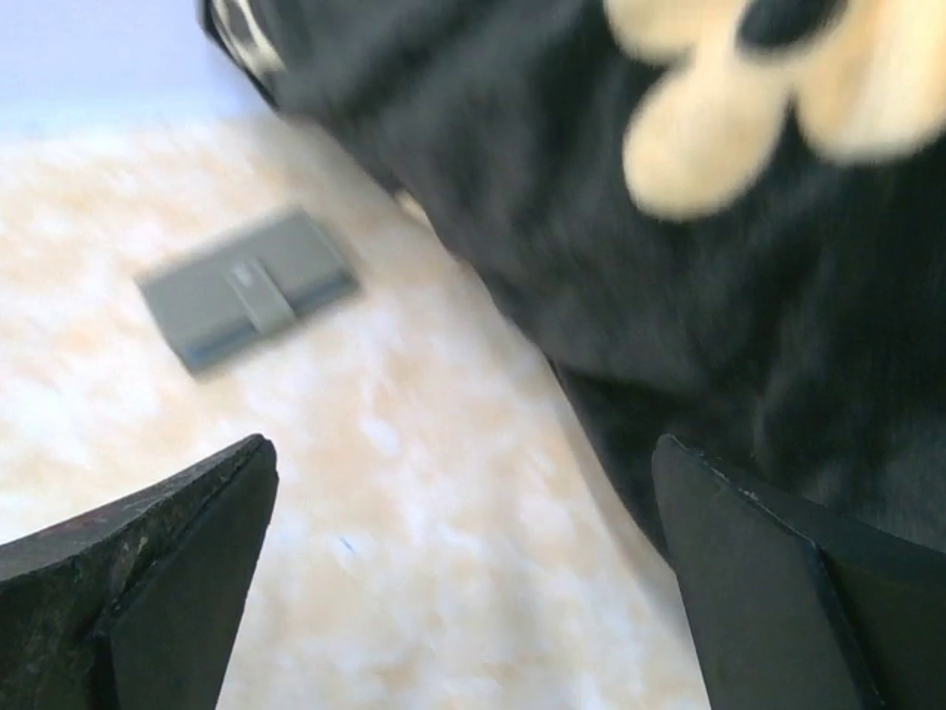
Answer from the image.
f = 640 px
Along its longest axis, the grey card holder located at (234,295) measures 104 millimeters.
